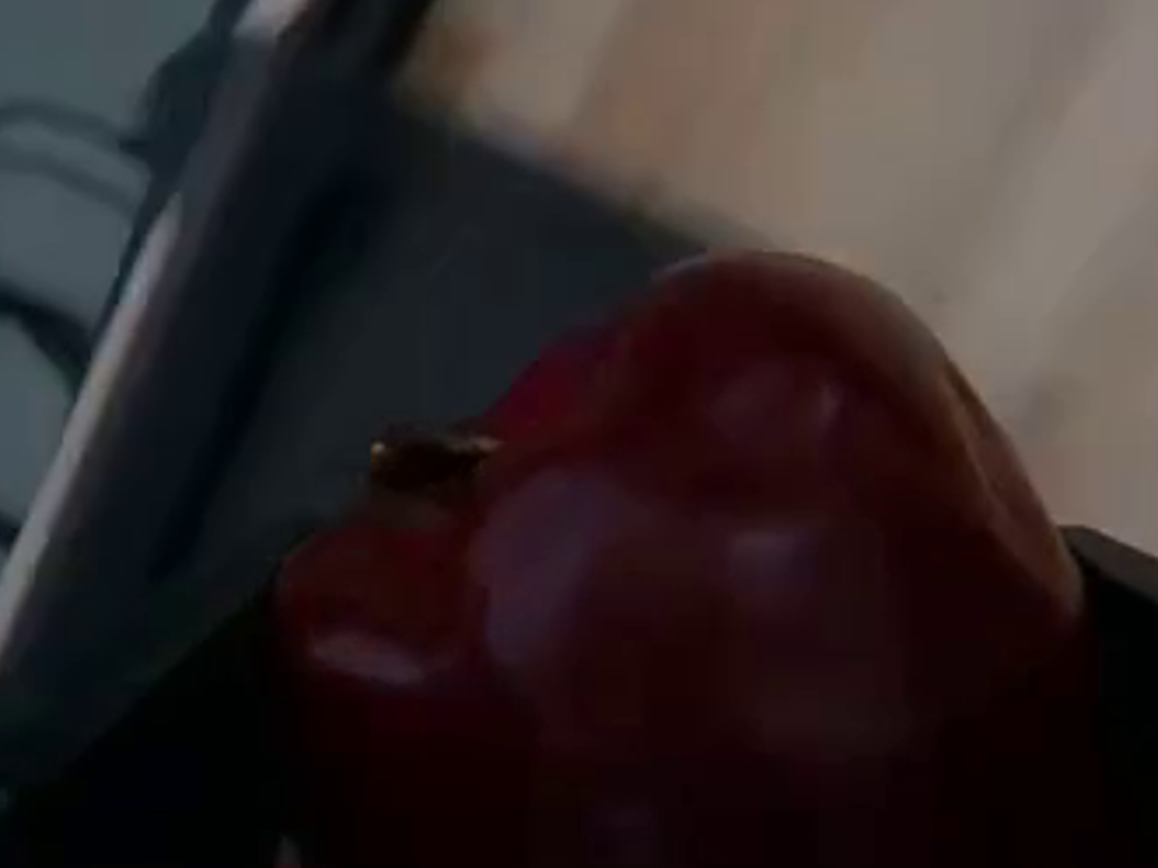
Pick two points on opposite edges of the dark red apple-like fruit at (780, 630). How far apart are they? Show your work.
Real span ≈ 6.2 cm
Opposite edges: (285, 630), (1082, 630)
Apparent span = 1082 - 285 = 797 px
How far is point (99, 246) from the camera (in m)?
1.221
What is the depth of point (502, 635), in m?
0.081
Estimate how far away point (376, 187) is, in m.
0.255
